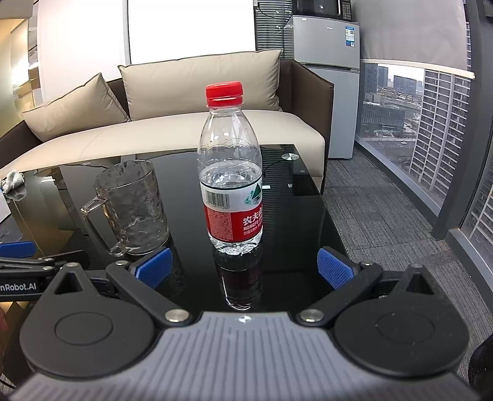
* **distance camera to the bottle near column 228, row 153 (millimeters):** 207
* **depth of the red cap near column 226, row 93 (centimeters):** 18.7
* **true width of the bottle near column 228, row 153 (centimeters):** 6.2
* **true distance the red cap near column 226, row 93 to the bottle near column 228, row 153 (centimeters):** 5.5
